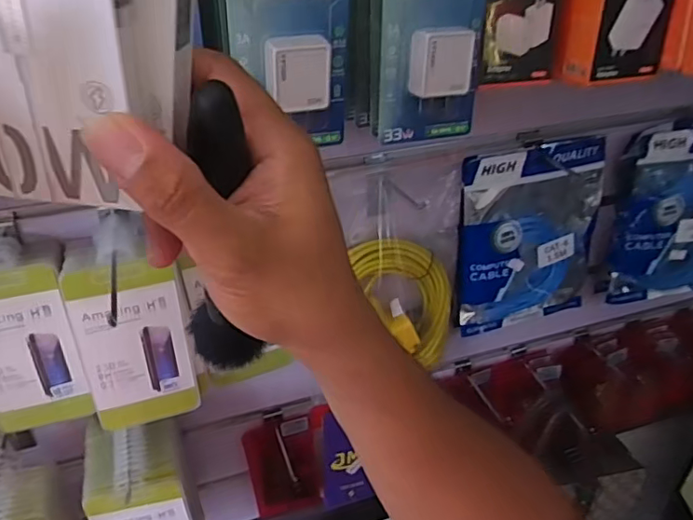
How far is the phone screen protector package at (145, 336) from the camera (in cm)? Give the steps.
Opposite edges: (75, 241), (119, 429)
True size ≈ 16.8 cm
Size in the image = √((119 - 75)² + (429 - 241)²) = 193 px
Focal length ≈ 560 px
Distance = focal length × true size / size in the image = 560 × 16.8 / 193 = 48.7 cm
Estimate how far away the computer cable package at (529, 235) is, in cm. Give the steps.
Opposite edges: (603, 136), (461, 334)
True size ≈ 28.7 cm
Size in the image = √((603 - 461)² + (334 - 136)²) = 244 px
Distance = focal length × true size / size in the image = 560 × 28.7 / 244 = 65.9 cm
